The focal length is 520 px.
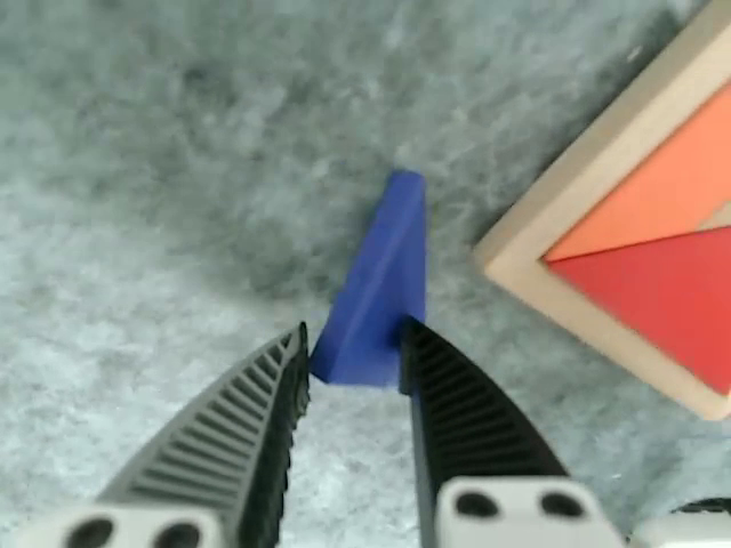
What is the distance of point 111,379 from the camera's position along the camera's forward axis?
0.430 feet

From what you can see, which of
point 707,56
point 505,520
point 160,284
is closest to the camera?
point 505,520

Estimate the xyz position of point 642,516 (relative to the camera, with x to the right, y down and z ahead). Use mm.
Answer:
(124, 106, 223)

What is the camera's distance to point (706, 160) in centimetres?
10.4

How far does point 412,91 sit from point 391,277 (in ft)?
0.12

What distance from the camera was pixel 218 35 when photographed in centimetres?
8.6

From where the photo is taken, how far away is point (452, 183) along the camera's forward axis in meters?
0.11

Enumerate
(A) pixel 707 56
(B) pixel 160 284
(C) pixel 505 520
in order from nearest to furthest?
1. (C) pixel 505 520
2. (A) pixel 707 56
3. (B) pixel 160 284

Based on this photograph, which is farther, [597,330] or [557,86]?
[597,330]

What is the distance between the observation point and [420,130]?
101mm

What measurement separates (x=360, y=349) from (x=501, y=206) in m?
0.04

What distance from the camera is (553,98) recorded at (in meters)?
0.10

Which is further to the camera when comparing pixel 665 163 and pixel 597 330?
pixel 597 330

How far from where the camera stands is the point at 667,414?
176 mm

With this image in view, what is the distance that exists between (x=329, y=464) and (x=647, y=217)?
11.4cm

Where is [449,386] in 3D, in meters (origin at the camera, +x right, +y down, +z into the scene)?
(0.019, 0.023, 0.100)

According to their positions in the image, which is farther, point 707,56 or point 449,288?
point 449,288

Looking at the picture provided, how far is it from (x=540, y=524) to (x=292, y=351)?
5.9 centimetres

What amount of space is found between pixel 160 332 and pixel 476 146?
0.08m

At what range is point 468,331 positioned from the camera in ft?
0.45

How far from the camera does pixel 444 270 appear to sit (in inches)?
4.80

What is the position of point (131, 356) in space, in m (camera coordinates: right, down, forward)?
(-0.054, 0.021, 0.127)

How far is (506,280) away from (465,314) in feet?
0.06
